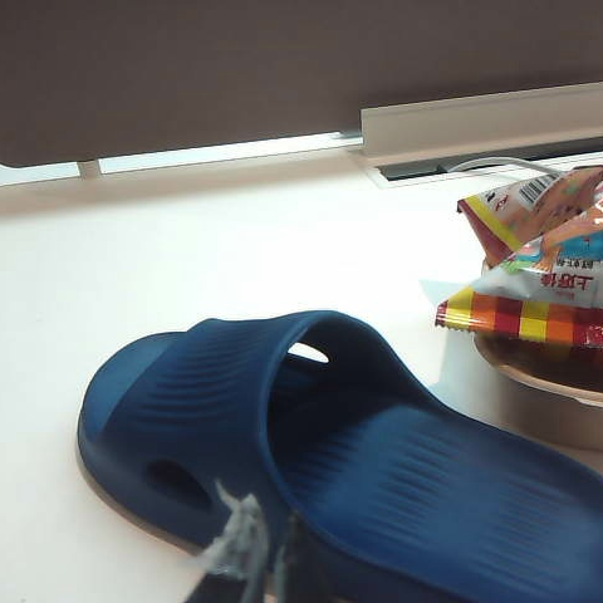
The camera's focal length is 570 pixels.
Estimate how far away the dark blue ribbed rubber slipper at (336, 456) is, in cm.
26.6
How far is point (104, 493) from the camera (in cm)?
27.7
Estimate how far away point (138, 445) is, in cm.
25.2
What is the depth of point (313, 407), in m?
0.29
